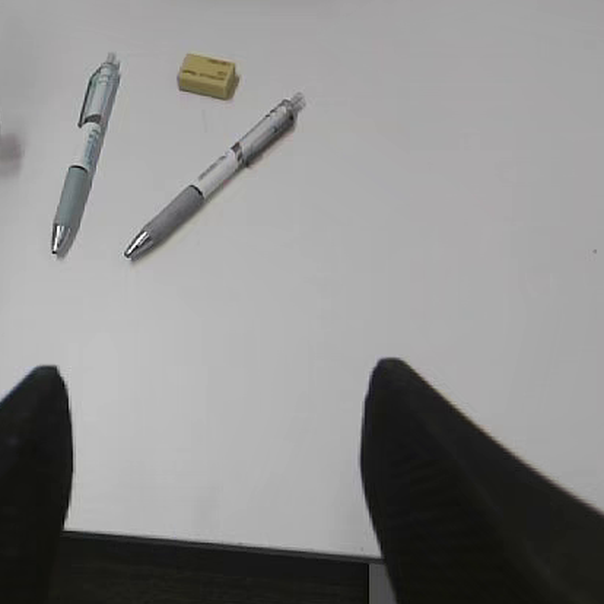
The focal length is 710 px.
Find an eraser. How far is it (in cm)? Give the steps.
Pixel: (204, 76)
Endpoints: (179, 70), (236, 82)
Size in pixels = sqrt((236 - 179)^2 + (82 - 70)^2) = 58 px
Actual size ≈ 3.5 cm
Distance from the camera = focal length * actual size / size in pixels = 710 * 3.5 / 58 = 42.8 cm
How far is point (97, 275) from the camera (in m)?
0.377
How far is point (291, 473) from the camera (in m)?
0.321
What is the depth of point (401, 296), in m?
0.362
